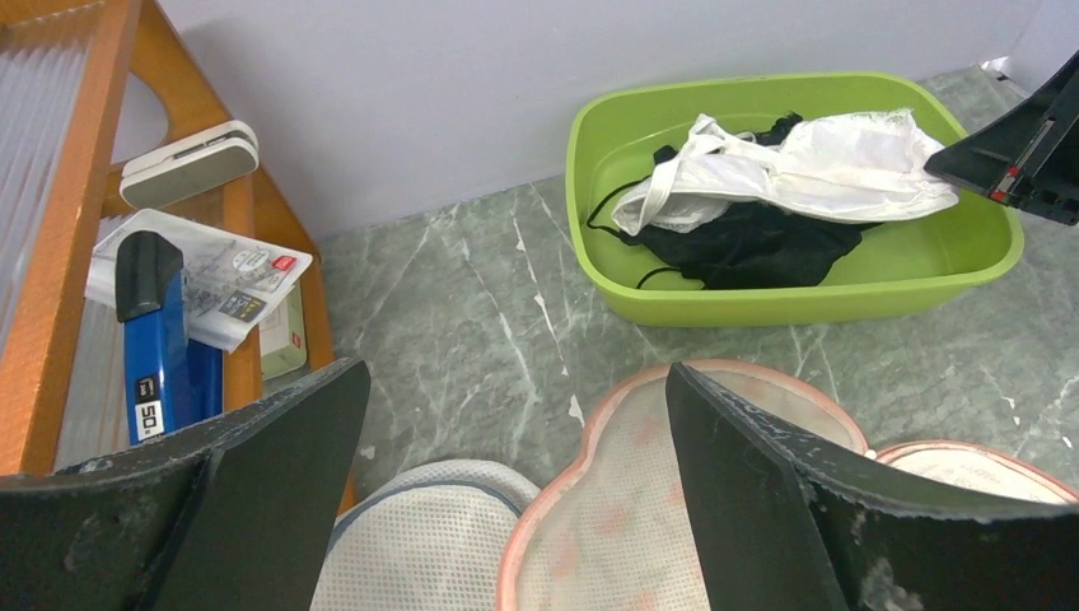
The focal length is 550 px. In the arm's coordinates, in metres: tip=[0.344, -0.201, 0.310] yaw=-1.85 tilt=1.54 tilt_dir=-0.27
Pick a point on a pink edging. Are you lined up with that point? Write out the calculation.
Pink edging: pixel (766, 374)
Spot straight below the gripper: (570, 580)
Gap right in the image ≈ 0.164 m
Gap up in the image ≈ 0.157 m
Image right, in the arm's axes = (cos(yaw), sin(yaw)) = (cos(-1.85), sin(-1.85)) = (-0.276, -0.961)
Image up, in the arm's axes = (-sin(yaw), cos(yaw)) = (0.961, -0.276)
Move = gap right × image right + gap up × image up = 0.164 × (-0.276, -0.961) + 0.157 × (0.961, -0.276) = (0.106, -0.201) m
Target = tip + move = (0.344, -0.201) + (0.106, -0.201) = (0.450, -0.402) m
Distance to move = √(0.106² + (-0.201)²) = 0.227 m
Lined up (within 0.02 m)? 0.227 ≥ 0.02, so no
